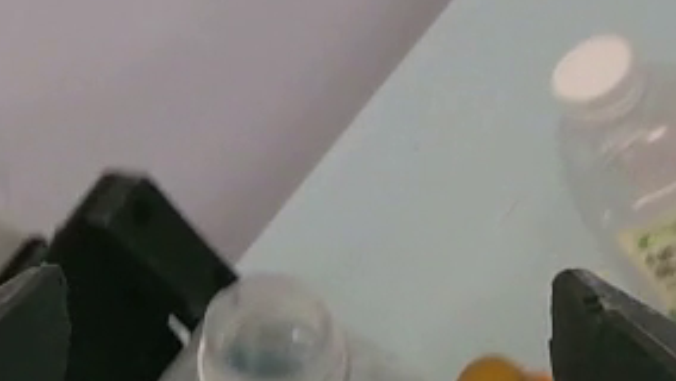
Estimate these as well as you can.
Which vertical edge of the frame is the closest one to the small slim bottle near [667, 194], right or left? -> right
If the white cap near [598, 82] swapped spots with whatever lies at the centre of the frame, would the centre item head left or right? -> right
